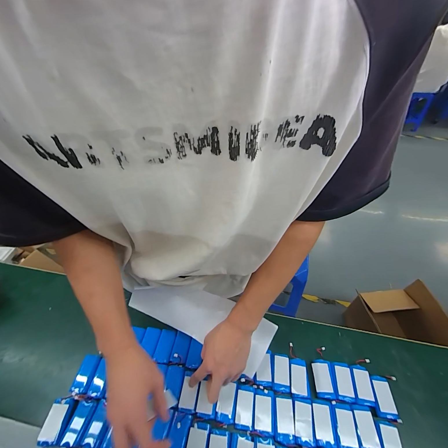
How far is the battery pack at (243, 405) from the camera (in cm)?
42.9
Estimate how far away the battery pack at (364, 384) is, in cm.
45.5
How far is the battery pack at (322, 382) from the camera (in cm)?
46.2
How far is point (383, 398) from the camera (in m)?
0.436
